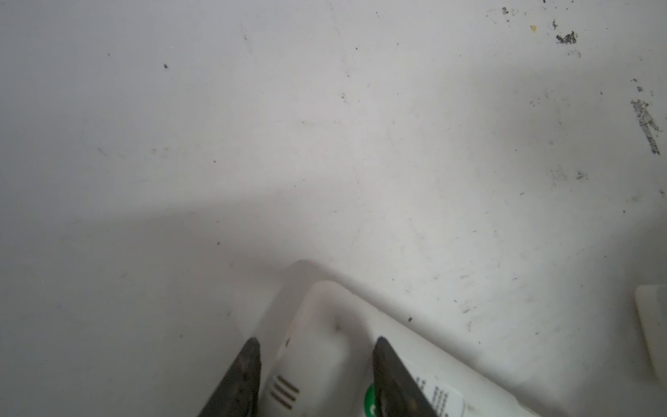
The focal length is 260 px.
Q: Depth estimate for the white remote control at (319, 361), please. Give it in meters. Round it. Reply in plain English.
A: It's roughly 0.09 m from the lens.
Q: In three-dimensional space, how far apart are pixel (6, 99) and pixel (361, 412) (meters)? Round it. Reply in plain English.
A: That's roughly 0.17 m.
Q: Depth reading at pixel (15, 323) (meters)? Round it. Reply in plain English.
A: Estimated at 0.08 m.
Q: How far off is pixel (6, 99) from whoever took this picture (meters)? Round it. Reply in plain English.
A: Maybe 0.09 m.
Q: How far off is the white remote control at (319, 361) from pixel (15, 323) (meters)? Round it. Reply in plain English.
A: Just about 0.10 m.
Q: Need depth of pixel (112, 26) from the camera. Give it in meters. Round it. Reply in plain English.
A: Its depth is about 0.11 m.
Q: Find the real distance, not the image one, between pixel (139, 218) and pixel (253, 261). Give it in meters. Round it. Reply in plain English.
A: roughly 0.05 m
